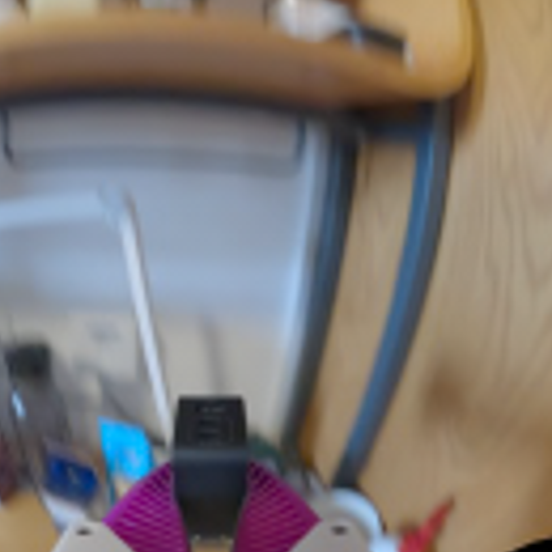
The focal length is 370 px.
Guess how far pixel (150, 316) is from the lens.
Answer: It's about 353 millimeters away.
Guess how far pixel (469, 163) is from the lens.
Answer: It's about 303 millimeters away.
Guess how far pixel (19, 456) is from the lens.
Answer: It's about 434 millimeters away.
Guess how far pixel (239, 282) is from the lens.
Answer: It's about 537 millimeters away.
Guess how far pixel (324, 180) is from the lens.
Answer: It's about 499 millimeters away.
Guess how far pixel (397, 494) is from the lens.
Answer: It's about 363 millimeters away.
